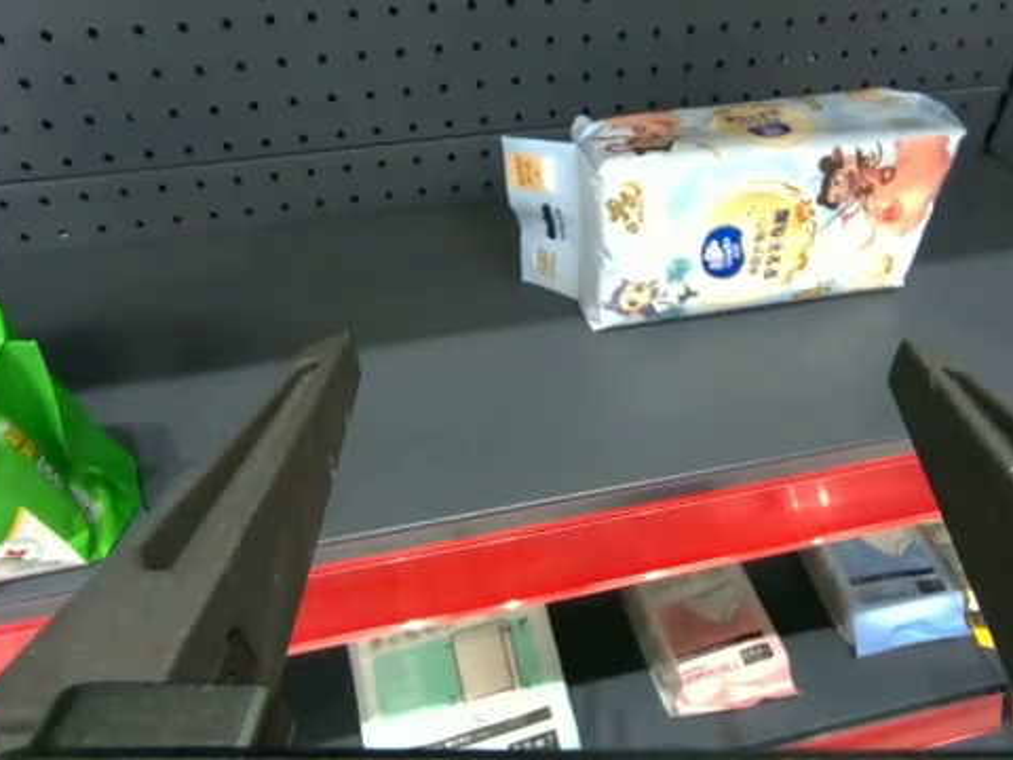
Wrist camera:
Input: Would the green bag seen at <22, 497> be cut away before the middle if you cropped the photo bit by bit from its right side?
Output: no
Input: Say the green bag seen at <22, 497> is blown leftward. Does it drift toward the edge or the middle of the image?
Output: the edge
